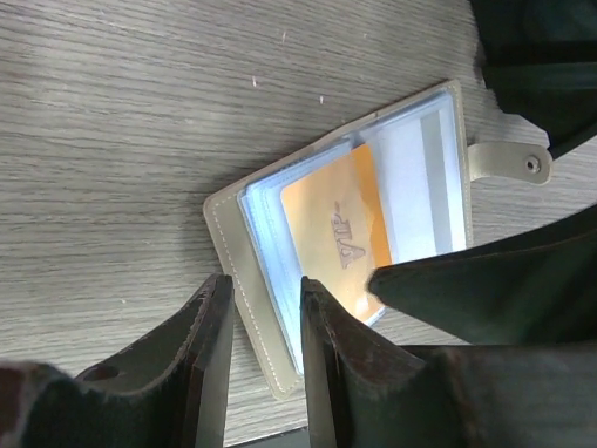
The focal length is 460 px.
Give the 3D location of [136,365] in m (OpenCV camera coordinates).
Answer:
(-0.028, 0.024, 0.076)

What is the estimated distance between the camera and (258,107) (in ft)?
0.625

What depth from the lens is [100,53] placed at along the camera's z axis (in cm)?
15.3

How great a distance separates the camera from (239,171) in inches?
7.57

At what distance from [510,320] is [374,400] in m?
0.152

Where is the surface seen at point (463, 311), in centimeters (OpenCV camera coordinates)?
(6.6, 3.5, 18.5)

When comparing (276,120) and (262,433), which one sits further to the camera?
(262,433)

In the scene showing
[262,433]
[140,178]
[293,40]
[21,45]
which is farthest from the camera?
[262,433]

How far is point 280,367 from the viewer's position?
0.210 metres

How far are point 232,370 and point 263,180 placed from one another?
0.093 metres

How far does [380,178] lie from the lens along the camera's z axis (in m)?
0.223

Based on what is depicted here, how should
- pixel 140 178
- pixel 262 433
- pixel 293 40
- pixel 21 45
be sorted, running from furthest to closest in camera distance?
pixel 262 433 → pixel 293 40 → pixel 140 178 → pixel 21 45

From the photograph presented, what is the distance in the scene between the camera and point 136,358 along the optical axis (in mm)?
80

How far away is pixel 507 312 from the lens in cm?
17.9

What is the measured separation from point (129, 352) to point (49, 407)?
54 mm

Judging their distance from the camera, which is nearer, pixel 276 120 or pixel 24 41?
pixel 24 41

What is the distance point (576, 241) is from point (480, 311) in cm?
4.4

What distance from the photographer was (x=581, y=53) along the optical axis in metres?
0.213

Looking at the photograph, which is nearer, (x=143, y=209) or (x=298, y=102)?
(x=143, y=209)

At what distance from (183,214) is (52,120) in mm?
58

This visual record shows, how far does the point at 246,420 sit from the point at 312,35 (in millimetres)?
183

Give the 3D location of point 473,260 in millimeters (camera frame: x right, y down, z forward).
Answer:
(65, 14, 173)

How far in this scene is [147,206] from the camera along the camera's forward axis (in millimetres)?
174
